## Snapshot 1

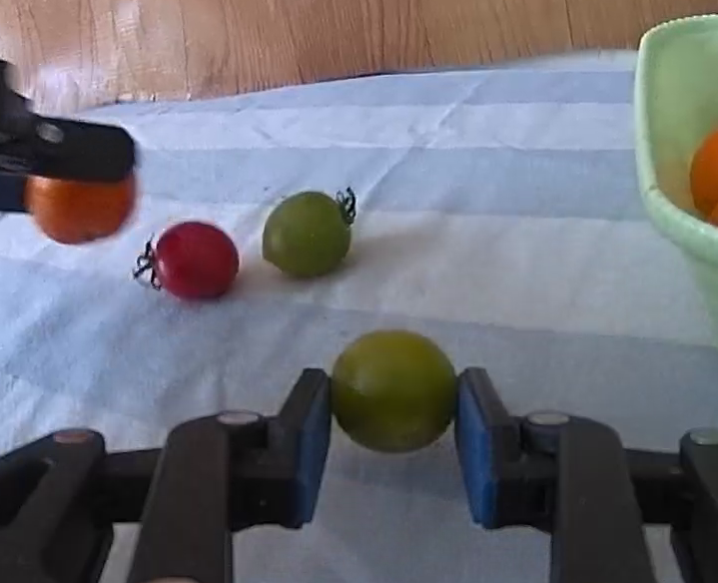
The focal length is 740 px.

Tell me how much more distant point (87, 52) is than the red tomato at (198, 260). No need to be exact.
0.30m

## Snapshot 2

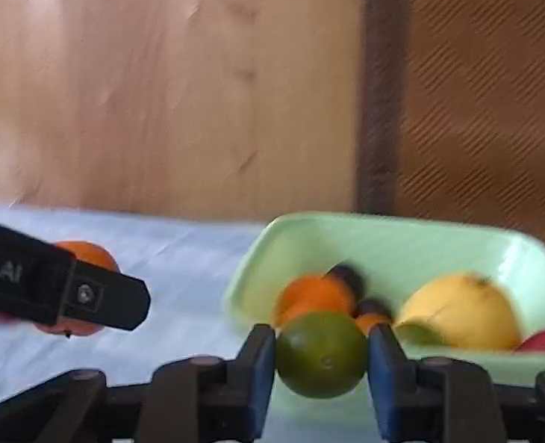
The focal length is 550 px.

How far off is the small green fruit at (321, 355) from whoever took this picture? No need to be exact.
0.14m

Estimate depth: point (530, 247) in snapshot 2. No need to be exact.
0.32m

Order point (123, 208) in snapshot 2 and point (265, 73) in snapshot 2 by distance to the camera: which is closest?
point (265, 73) in snapshot 2

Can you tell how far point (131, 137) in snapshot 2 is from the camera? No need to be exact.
0.53m

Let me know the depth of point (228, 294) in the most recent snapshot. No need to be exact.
0.24m

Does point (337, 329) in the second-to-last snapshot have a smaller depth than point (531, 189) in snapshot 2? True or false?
true

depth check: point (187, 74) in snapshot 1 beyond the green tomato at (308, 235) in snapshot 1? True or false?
true

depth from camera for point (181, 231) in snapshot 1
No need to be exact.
0.25m

